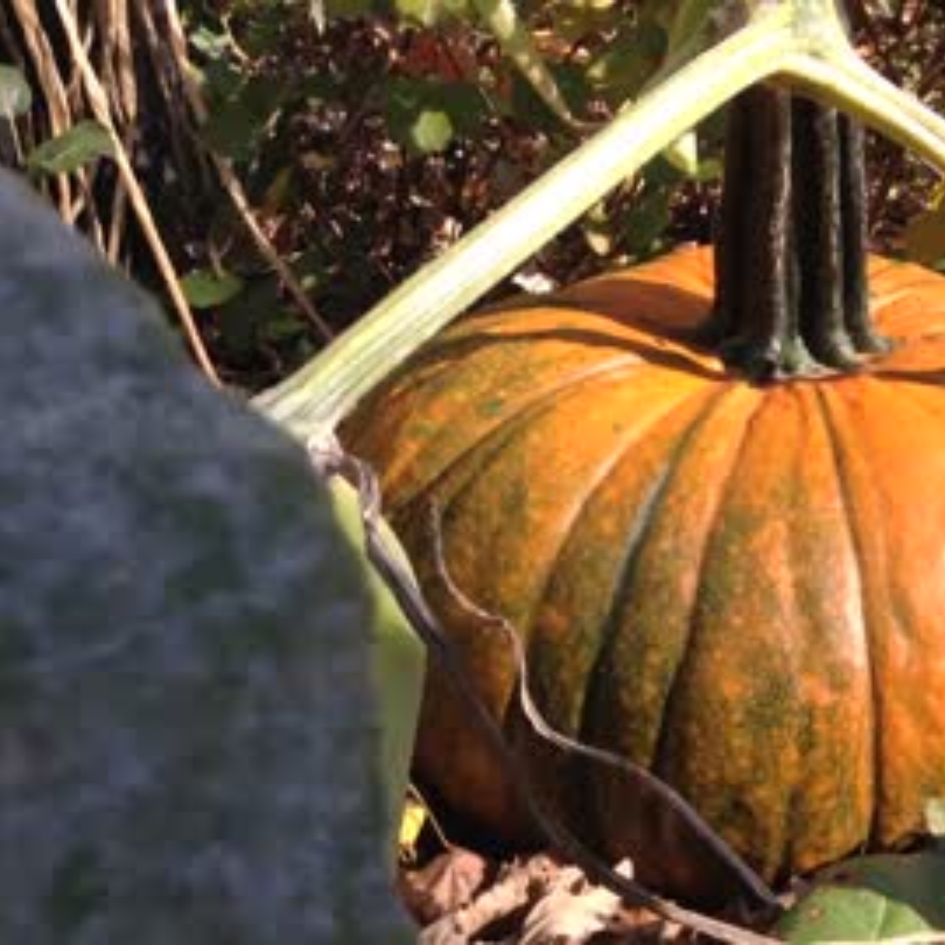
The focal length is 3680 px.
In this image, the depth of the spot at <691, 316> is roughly 151cm.
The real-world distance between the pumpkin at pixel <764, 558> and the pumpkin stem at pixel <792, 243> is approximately 16cm.
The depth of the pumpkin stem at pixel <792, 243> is 146cm.
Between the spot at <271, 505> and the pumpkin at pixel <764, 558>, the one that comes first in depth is the spot at <271, 505>.
